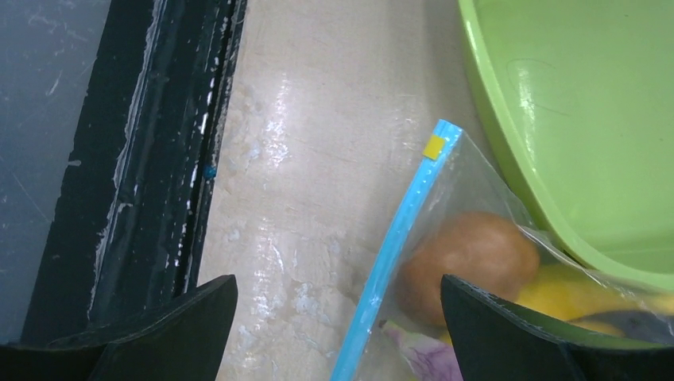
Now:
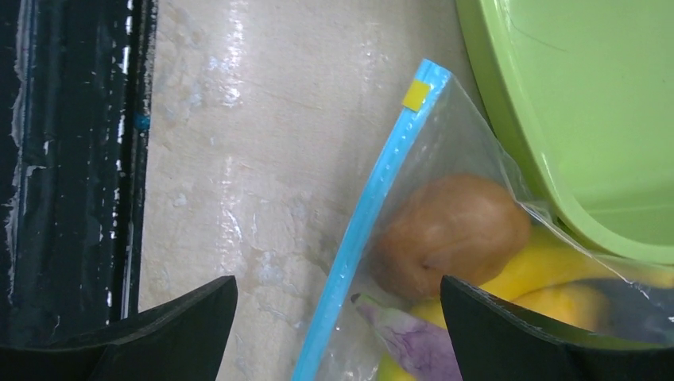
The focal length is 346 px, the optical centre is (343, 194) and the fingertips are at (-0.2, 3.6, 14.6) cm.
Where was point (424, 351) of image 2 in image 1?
[445, 369]
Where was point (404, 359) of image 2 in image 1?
[426, 378]
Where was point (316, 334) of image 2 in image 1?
[346, 358]
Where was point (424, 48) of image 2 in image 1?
[442, 113]
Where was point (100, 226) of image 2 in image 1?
[167, 255]
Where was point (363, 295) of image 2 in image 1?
[390, 321]
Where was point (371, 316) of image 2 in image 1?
[397, 340]
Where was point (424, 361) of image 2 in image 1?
[445, 378]
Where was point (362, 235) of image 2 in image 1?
[389, 264]
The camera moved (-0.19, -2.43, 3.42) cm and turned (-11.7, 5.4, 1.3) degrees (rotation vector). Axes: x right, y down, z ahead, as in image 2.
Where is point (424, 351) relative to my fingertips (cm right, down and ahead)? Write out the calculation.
Same point in image 1: (445, 369)
Lens distortion: small
Without the rotation = (445, 369) rotated by (11.7, -5.4, -1.3) degrees = (407, 283)
Parallax in y = 283 - 351 = -68 px
Pixels from centre = 283 - 194 = 89 px
Depth = (focal length * move down - pixels from centre * move ahead) / parallax = (346 * (-2.43) - 89 * 3.42) / (-68) = (-840.78 - 304.38) / (-68) = -1145.16 / (-68) = 16.8 cm
Right of the camera = (x - centre x) * depth / focal length = (424 - 343) * 16.8 / 346 = 3.9 cm
Down from the camera = (y - centre y) * depth / focal length = (351 - 194) * 16.8 / 346 = 7.6 cm
Offset = (right, down, depth) - fingertips = (3.9, 7.6, 16.8) - (-0.2, 3.6, 14.6) = (4.1, 4.0, 2.2) cm
Would the fingertips close on that exact spot? no
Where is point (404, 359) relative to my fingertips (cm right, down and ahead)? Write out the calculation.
Same point in image 1: (426, 378)
Lens distortion: small
Without the rotation = (426, 378) rotated by (11.7, -5.4, -1.3) degrees = (390, 292)
Parallax in y = 292 - 359 = -67 px
Pixels from centre = 292 - 194 = 98 px
Depth = (focal length * move down - pixels from centre * move ahead) / parallax = (346 * (-2.43) - 98 * 3.42) / (-67) = (-840.78 - 335.16) / (-67) = -1175.94 / (-67) = 17.6 cm
Right of the camera = (x - centre x) * depth / focal length = (404 - 343) * 17.6 / 346 = 3.1 cm
Down from the camera = (y - centre y) * depth / focal length = (359 - 194) * 17.6 / 346 = 8.4 cm
Offset = (right, down, depth) - fingertips = (3.1, 8.4, 17.6) - (-0.2, 3.6, 14.6) = (3.3, 4.8, 3.0) cm
Would the fingertips close on that exact spot? no
